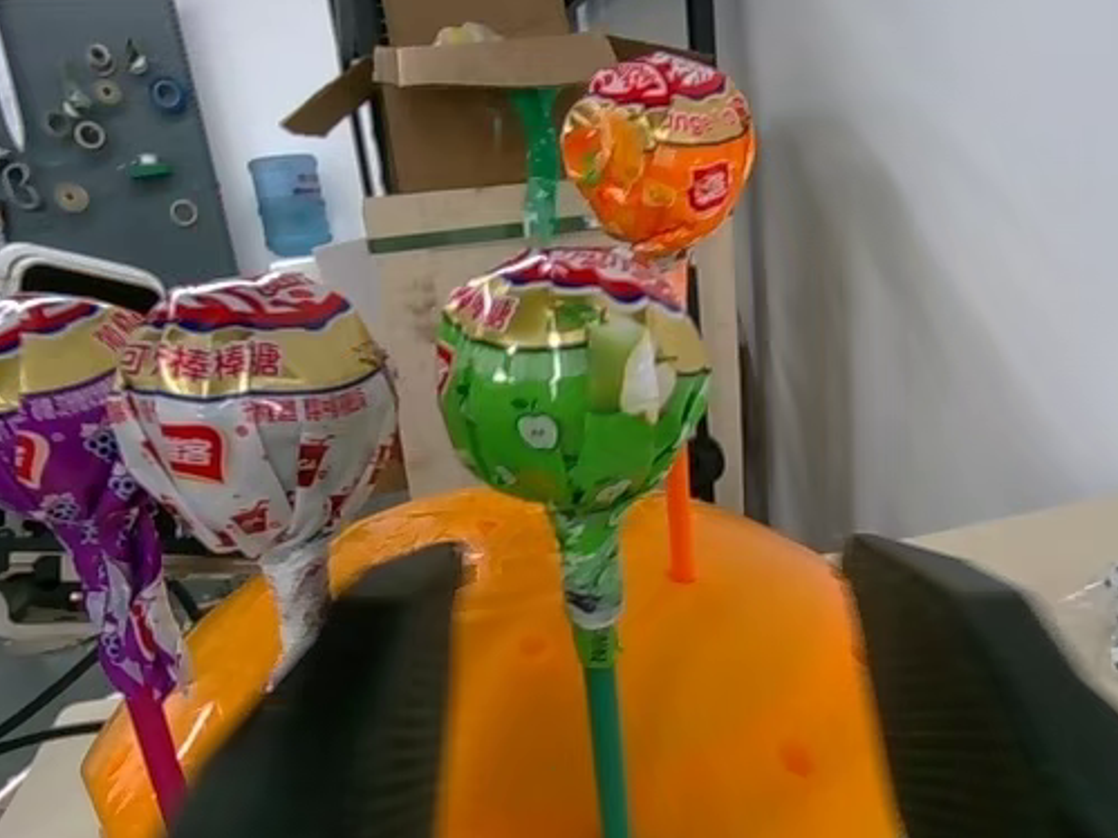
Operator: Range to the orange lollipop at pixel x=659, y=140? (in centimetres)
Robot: Looks like 14.6 cm.
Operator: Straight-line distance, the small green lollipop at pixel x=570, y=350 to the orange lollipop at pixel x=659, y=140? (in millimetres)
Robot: That's roughly 64 mm.
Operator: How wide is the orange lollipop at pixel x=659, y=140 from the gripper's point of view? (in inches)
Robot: Probably around 1.3 in.
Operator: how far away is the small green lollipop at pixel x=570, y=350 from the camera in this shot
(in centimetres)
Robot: Somewhere near 10.1 cm.
